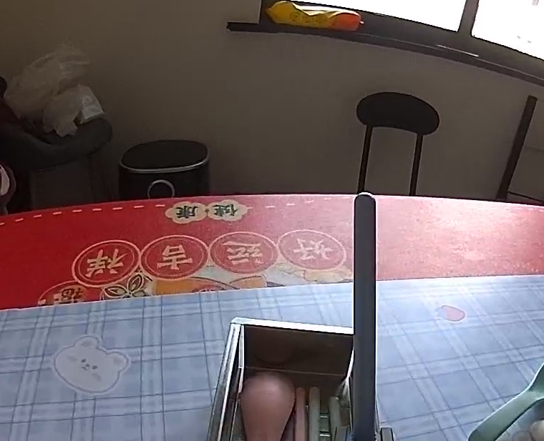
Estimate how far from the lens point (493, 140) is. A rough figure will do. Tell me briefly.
Close to 1409 mm.

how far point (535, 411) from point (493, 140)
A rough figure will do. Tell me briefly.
Straight line: 1342 mm.

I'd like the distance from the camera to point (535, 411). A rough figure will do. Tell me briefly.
275 mm, roughly.

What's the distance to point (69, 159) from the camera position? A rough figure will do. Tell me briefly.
924 mm or so.

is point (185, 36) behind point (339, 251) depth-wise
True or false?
True

